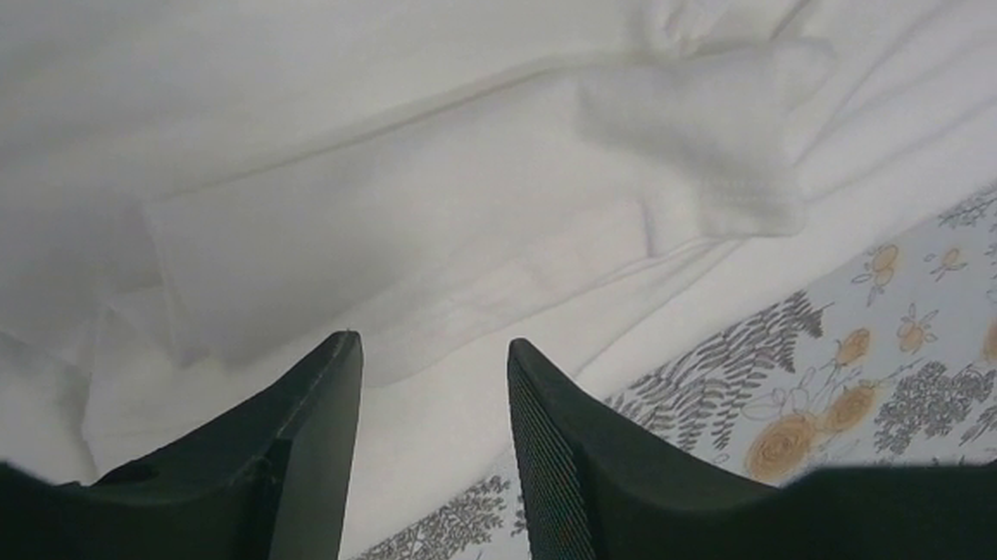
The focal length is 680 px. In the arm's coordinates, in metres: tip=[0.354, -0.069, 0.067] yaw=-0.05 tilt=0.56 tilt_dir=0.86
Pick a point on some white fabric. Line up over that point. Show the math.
White fabric: pixel (140, 28)
Where the gripper would land: (364, 255)
Offset right in the image ≈ -0.049 m
Offset up in the image ≈ 0.065 m
Image right, in the arm's axes = (cos(yaw), sin(yaw)) = (cos(-0.05), sin(-0.05)) = (0.999, -0.050)
Image up, in the arm's axes = (-sin(yaw), cos(yaw)) = (0.050, 0.999)
Move = offset right × image right + offset up × image up = -0.049 × (0.999, -0.050) + 0.065 × (0.050, 0.999) = (-0.046, 0.067) m
Target = tip + move = (0.354, -0.069) + (-0.046, 0.067) = (0.308, -0.002) m
Distance to move = √((-0.046)² + 0.067²) = 0.081 m
Lined up before the move (within 0.02 m)? 0.081 ≥ 0.02, so no
